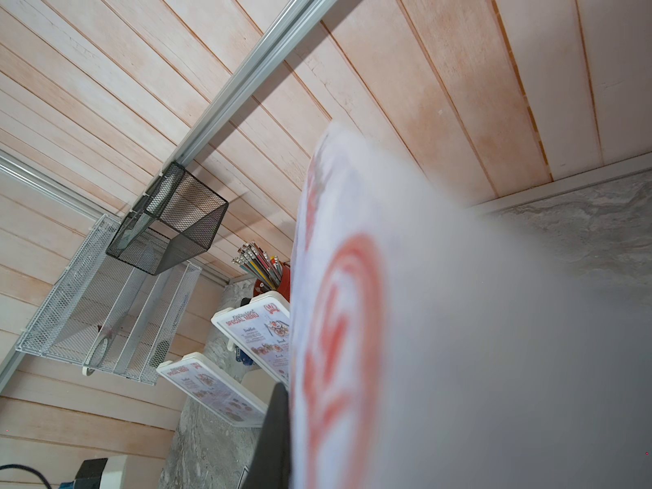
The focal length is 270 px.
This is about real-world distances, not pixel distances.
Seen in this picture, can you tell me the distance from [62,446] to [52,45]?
81.6cm

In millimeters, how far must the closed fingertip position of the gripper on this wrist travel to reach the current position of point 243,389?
435

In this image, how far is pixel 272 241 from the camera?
28.47 inches

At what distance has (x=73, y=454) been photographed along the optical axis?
60.4cm

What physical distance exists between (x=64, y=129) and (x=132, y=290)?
1.298 ft

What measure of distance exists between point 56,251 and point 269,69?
76.3cm

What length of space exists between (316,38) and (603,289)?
415mm

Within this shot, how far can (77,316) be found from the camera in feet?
2.114

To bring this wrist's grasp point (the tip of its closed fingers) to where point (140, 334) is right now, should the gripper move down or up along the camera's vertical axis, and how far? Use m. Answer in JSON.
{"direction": "down", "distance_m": 0.179}

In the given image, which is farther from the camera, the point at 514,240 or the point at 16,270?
the point at 16,270

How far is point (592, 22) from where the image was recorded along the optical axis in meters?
0.290

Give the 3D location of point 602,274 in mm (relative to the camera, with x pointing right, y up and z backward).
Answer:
(296, -30, -342)

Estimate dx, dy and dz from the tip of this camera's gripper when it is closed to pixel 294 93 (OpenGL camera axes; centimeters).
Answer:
(-3.6, 25.5, -29.6)

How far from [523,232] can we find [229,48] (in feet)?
1.524

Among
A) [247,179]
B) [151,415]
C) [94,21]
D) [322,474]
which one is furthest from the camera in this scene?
[151,415]

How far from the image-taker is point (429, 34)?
317 millimetres

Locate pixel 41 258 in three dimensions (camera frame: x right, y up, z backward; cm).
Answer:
(-74.6, -3.4, -62.3)

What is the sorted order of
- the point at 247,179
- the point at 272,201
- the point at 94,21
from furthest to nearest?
the point at 272,201
the point at 247,179
the point at 94,21

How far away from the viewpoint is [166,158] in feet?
1.760

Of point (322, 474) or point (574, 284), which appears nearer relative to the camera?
point (322, 474)

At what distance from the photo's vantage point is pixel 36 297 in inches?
23.73

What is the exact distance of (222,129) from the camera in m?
0.461

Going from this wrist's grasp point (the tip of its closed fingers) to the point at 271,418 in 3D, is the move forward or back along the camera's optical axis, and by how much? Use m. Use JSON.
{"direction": "back", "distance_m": 0.021}

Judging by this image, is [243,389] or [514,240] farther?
[243,389]

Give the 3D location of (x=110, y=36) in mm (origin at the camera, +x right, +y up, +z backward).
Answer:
(-315, 284, -357)

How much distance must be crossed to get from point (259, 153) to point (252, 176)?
6.6cm

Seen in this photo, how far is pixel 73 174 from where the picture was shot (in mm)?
623
